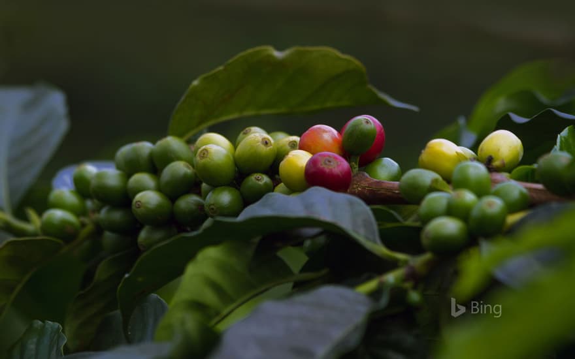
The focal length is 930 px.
I want to know how far the green coffee cherry at pixel (445, 235) is from the camera. Answer: 0.258 metres.
width of the coffee cherry at pixel (328, 171)? Answer: 0.015 metres.
I'd like the distance from the camera to the coffee cherry at pixel (328, 171). Answer: 0.293 metres.
How wide does the green coffee cherry at pixel (445, 235) measure? Answer: 0.013 metres.
In this image, is the ripe red berry at pixel (376, 141) narrower than 0.031 metres? Answer: Yes.
How far back from the lens is the ripe red berry at pixel (376, 141)? Answer: 0.315 metres.
